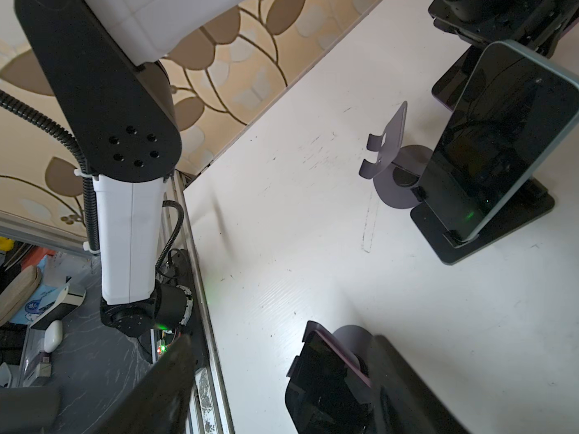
i need to know: does the black stand at <530, 204> go farther from the camera or closer to the camera when it's moved to the phone at <524, 100>?
closer
Is the width of the phone at <524, 100> larger than 12cm?
no
Say whether the phone at <524, 100> appears up or down from the black stand at <530, 204> in the image.
up
